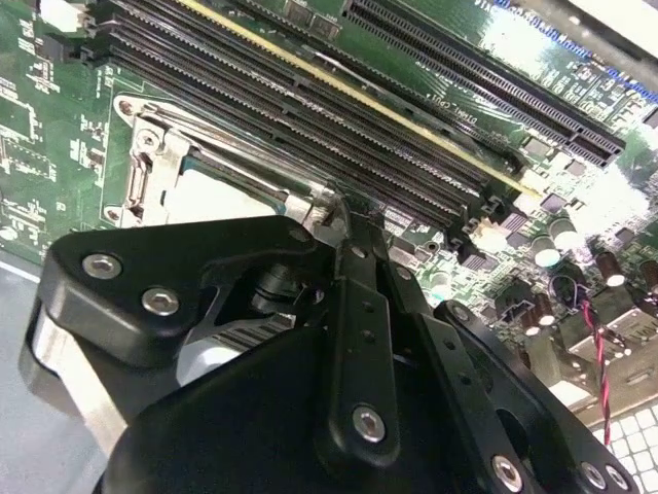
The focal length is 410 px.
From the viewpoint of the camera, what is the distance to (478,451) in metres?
0.07

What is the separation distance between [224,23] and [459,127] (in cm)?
7.8

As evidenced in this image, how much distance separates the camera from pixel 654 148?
4.87 inches

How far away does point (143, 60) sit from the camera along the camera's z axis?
134 millimetres

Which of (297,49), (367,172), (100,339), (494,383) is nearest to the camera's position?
(100,339)

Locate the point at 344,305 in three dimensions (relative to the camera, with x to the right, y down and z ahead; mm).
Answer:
(4, 13, 87)

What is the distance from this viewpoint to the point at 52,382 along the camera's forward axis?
75mm

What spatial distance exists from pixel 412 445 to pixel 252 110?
112 mm

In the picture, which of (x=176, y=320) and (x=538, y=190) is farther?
(x=538, y=190)

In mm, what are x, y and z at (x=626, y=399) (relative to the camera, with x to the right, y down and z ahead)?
(110, 57, 148)

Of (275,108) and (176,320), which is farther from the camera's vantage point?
(275,108)

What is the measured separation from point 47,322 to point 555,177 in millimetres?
145

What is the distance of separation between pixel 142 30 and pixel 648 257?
0.625 feet

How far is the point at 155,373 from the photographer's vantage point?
0.227ft

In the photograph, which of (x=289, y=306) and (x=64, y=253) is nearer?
(x=64, y=253)

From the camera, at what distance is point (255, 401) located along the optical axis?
2.56 inches

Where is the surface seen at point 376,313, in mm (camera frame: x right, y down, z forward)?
(11, 15, 90)

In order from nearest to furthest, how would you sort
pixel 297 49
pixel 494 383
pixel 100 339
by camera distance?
pixel 100 339
pixel 494 383
pixel 297 49

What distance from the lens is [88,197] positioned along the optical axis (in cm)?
18.0

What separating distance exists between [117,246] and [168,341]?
22 millimetres

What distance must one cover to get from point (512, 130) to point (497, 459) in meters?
0.10

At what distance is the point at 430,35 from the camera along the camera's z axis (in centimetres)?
10.8

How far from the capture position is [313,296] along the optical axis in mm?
109
